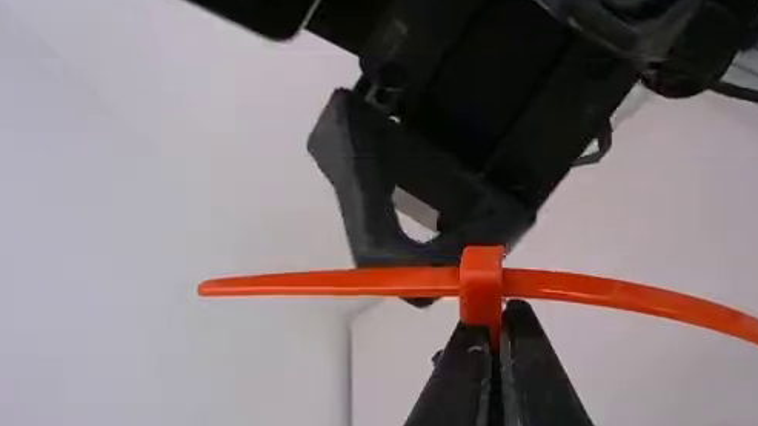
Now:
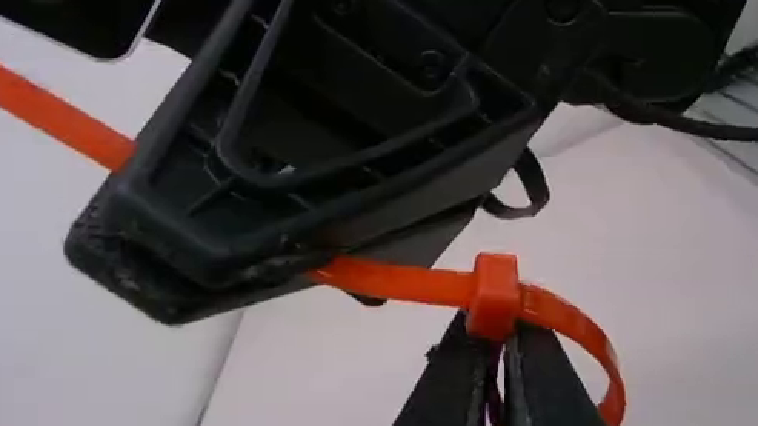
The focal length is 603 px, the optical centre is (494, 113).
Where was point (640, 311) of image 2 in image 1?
[739, 276]
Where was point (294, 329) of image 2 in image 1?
[409, 346]
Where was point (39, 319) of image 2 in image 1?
[203, 393]
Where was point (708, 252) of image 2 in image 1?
out of view
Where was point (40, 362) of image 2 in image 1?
out of view
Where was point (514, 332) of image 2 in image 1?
on the gripper
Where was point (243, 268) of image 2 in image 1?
on the gripper
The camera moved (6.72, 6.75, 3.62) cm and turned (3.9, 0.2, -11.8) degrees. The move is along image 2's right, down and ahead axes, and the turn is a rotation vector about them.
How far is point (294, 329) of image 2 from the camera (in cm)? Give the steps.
In image 1: (409, 346)
Lens distortion: small
With the camera's turn undone = (409, 346) rotated by (-3.9, -0.2, 11.8) degrees = (353, 371)
Disparity in x = 353 - 294 = 59 px
Pixels from centre = 353 - 494 = -141 px
Depth = (focal length * move right - pixels from centre * move ahead) / disparity = (603 * 6.72 - (-141) * 3.62) / 59 = (4052.16 - (-510.42)) / 59 = 4562.58 / 59 = 77.3 cm
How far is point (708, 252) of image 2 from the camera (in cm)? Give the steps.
In image 1: out of view, so can't triangulate
Depth: about 57.6 cm
